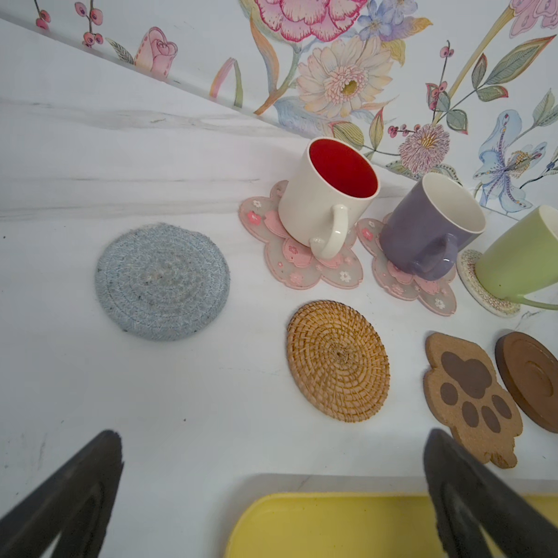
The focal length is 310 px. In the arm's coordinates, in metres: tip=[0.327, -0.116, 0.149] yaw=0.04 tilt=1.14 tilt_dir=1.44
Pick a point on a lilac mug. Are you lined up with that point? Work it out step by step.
Lilac mug: at (437, 219)
Going straight down, the gripper lands at: (192, 491)
Gap right in the picture: about 0.208 m
Gap up in the picture: about 0.221 m
Picture right, in the arm's axes = (cos(yaw), sin(yaw)) = (cos(0.04), sin(0.04)) = (0.999, 0.040)
Picture up, in the arm's axes = (-sin(yaw), cos(yaw)) = (-0.040, 0.999)
Move = gap right * picture right + gap up * picture up = 0.208 * (0.999, 0.040) + 0.221 * (-0.040, 0.999) = (0.199, 0.229) m
Target = tip + move = (0.327, -0.116) + (0.199, 0.229) = (0.526, 0.113) m
Distance to move = sqrt(0.199^2 + 0.229^2) = 0.303 m
Lined up (within 0.02 m)? 0.303 >= 0.02, so no
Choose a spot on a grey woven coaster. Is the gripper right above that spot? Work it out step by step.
Grey woven coaster: at (161, 277)
Going straight down, the gripper lands at: (192, 491)
Gap right in the picture: about -0.047 m
Gap up in the picture: about 0.139 m
Picture right, in the arm's axes = (cos(yaw), sin(yaw)) = (cos(0.04), sin(0.04)) = (0.999, 0.040)
Picture up, in the arm's axes = (-sin(yaw), cos(yaw)) = (-0.040, 0.999)
Move = gap right * picture right + gap up * picture up = -0.047 * (0.999, 0.040) + 0.139 * (-0.040, 0.999) = (-0.053, 0.137) m
Target = tip + move = (0.327, -0.116) + (-0.053, 0.137) = (0.274, 0.021) m
Distance to move = sqrt((-0.053)^2 + 0.137^2) = 0.147 m
Lined up (within 0.02 m)? 0.147 >= 0.02, so no
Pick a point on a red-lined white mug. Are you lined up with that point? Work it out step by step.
Red-lined white mug: at (331, 190)
Going straight down, the gripper lands at: (192, 491)
Gap right in the picture: about 0.081 m
Gap up in the picture: about 0.211 m
Picture right, in the arm's axes = (cos(yaw), sin(yaw)) = (cos(0.04), sin(0.04)) = (0.999, 0.040)
Picture up, in the arm's axes = (-sin(yaw), cos(yaw)) = (-0.040, 0.999)
Move = gap right * picture right + gap up * picture up = 0.081 * (0.999, 0.040) + 0.211 * (-0.040, 0.999) = (0.072, 0.214) m
Target = tip + move = (0.327, -0.116) + (0.072, 0.214) = (0.399, 0.098) m
Distance to move = sqrt(0.072^2 + 0.214^2) = 0.226 m
Lined up (within 0.02 m)? 0.226 >= 0.02, so no
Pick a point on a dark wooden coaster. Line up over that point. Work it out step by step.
Dark wooden coaster: at (539, 386)
Going straight down, the gripper lands at: (192, 491)
Gap right in the picture: about 0.387 m
Gap up in the picture: about 0.103 m
Picture right, in the arm's axes = (cos(yaw), sin(yaw)) = (cos(0.04), sin(0.04)) = (0.999, 0.040)
Picture up, in the arm's axes = (-sin(yaw), cos(yaw)) = (-0.040, 0.999)
Move = gap right * picture right + gap up * picture up = 0.387 * (0.999, 0.040) + 0.103 * (-0.040, 0.999) = (0.382, 0.118) m
Target = tip + move = (0.327, -0.116) + (0.382, 0.118) = (0.709, 0.002) m
Distance to move = sqrt(0.382^2 + 0.118^2) = 0.400 m
Lined up before moving (within 0.02 m)? 0.400 >= 0.02, so no
